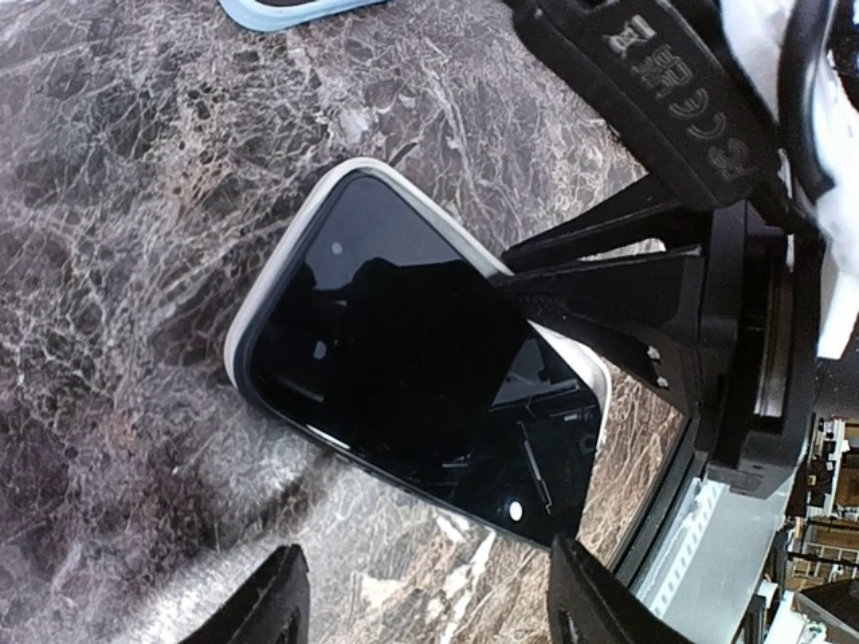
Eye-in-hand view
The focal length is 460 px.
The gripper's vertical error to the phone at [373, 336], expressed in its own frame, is 3.5 centimetres up.
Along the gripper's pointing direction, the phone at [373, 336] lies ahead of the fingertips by 4.6 centimetres.
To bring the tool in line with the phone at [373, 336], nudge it left.
